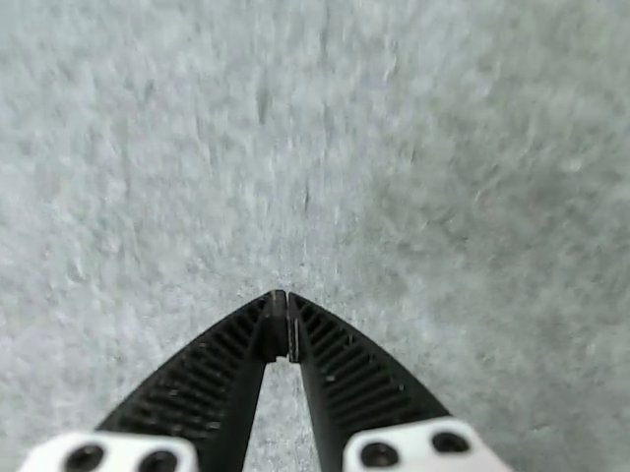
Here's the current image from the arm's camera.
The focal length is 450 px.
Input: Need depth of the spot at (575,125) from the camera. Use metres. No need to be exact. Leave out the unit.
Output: 0.18
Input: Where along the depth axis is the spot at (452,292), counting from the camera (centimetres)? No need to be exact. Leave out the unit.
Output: 19
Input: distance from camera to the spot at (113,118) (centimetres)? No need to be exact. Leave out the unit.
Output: 20
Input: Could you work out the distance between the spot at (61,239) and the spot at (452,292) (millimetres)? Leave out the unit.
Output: 170
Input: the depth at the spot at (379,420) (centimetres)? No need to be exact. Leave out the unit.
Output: 8
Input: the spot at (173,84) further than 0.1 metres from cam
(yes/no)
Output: yes
